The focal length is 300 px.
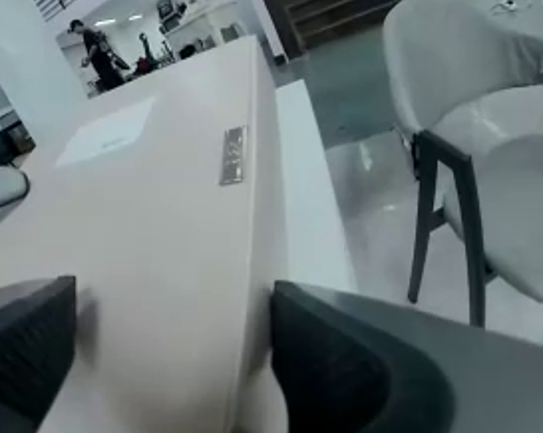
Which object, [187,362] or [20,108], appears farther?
[20,108]

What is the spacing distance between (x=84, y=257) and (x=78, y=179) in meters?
0.05

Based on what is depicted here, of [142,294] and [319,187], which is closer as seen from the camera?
[142,294]

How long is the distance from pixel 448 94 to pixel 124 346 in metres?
0.81

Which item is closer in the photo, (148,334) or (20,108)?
(148,334)

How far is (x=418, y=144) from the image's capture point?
521mm

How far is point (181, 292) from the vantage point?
0.09m

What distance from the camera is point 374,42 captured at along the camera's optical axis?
7.112 ft

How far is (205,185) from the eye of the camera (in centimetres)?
11.2

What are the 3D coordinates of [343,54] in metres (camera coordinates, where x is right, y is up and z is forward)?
(0.625, 1.226, 2.213)

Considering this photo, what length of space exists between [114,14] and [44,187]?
7399mm

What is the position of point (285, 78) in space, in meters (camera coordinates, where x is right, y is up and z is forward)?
(0.153, 1.081, 2.282)

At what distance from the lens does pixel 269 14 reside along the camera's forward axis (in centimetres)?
233.4

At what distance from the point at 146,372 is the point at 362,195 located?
1.28 meters

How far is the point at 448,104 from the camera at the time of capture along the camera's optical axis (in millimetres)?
684

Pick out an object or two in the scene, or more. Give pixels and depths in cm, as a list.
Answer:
- flat beige box (168, 243): 10.3 cm

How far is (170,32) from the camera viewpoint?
2786mm

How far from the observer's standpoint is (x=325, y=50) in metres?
2.49
